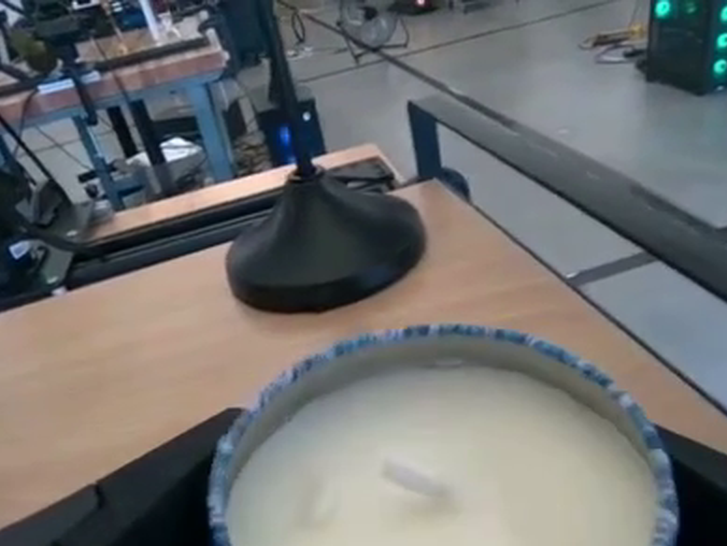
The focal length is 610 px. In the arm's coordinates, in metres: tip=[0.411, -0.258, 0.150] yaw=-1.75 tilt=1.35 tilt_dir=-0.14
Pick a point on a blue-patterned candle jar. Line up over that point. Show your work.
Blue-patterned candle jar: at (443, 494)
Spot straight below the gripper: (434, 438)
Error right in the picture ≈ 0.002 m
Error up in the picture ≈ -0.026 m
Picture right, in the arm's axes = (cos(yaw), sin(yaw)) = (cos(-1.75), sin(-1.75)) = (-0.178, -0.984)
Picture up, in the arm's axes = (-sin(yaw), cos(yaw)) = (0.984, -0.178)
Move = error right * picture right + error up * picture up = 0.002 * (-0.178, -0.984) + (-0.026) * (0.984, -0.178) = (-0.026, 0.003) m
New position = tip + move = (0.411, -0.258) + (-0.026, 0.003) = (0.385, -0.255) m
Length of the move = sqrt((-0.026)^2 + 0.003^2) = 0.026 m
Lined up already (within 0.02 m)? 0.026 >= 0.02, so no
